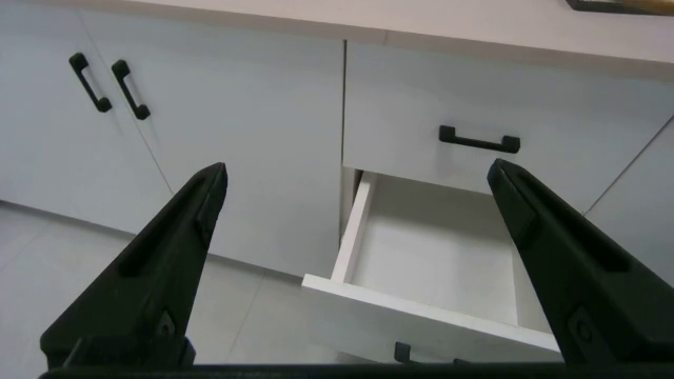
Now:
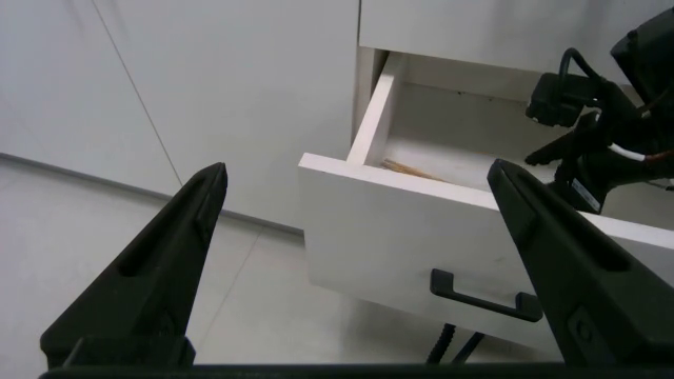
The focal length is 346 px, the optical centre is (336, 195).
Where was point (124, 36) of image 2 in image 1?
[157, 144]
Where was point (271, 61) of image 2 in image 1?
[275, 170]
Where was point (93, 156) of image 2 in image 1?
[119, 217]
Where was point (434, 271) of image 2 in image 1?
[397, 343]
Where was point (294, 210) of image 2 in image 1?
[293, 263]
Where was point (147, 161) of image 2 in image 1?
hidden
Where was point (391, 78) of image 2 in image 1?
[368, 185]
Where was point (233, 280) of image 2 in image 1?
[242, 320]
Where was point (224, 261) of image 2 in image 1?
[234, 303]
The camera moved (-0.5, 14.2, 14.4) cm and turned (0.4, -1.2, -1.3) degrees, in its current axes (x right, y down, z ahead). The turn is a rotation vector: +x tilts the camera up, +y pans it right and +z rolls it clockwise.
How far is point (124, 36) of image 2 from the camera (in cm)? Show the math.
Match in image 1: (157, 144)
Lens distortion: small
With the camera's turn undone = (157, 144) rotated by (-0.4, 1.2, 1.3) degrees = (167, 143)
Disparity in y = 143 - 36 = 107 px
Pixels from centre = 143 - 195 = -52 px
Depth = (focal length * move down - pixels from centre * move ahead) / disparity = (346 * 14.2 - (-52) * 14.4) / 107 = (4913.2 - (-748.8)) / 107 = 5662 / 107 = 52.9 cm
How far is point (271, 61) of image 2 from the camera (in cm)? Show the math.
Match in image 1: (275, 170)
Lens distortion: small
With the camera's turn undone = (275, 170) rotated by (-0.4, 1.2, 1.3) degrees = (283, 171)
Disparity in y = 171 - 61 = 110 px
Pixels from centre = 171 - 195 = -24 px
Depth = (focal length * move down - pixels from centre * move ahead) / disparity = (346 * 14.2 - (-24) * 14.4) / 110 = (4913.2 - (-345.6)) / 110 = 5258.8 / 110 = 47.8 cm
